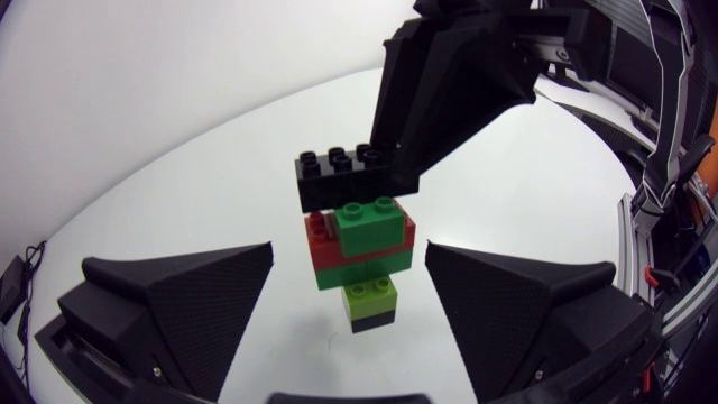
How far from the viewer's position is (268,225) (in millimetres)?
338

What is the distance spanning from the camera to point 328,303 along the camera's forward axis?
0.827ft

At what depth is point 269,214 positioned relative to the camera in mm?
352

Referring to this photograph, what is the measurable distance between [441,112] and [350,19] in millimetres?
793

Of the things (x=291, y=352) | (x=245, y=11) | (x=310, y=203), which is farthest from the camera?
(x=245, y=11)

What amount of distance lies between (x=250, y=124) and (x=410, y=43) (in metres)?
0.52

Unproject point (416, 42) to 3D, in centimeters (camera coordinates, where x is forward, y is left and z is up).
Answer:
(13.3, -4.2, 8.4)

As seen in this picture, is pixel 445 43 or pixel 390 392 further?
pixel 390 392

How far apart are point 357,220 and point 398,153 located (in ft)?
0.12

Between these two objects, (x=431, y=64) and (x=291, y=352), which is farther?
(x=291, y=352)

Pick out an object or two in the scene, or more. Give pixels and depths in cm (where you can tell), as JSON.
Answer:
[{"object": "black top brick", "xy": [349, 174], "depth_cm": 12.1}, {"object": "black bottom brick", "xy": [373, 323]}]

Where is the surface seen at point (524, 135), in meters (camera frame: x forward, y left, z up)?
(0.500, -0.428, 0.114)

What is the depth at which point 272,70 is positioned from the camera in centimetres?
63.4

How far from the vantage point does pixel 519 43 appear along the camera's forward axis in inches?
3.01

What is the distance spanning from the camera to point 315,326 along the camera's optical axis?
0.23 meters

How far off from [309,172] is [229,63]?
1.900 feet

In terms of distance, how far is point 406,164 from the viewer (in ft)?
0.38

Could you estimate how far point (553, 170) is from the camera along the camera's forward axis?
0.40 meters
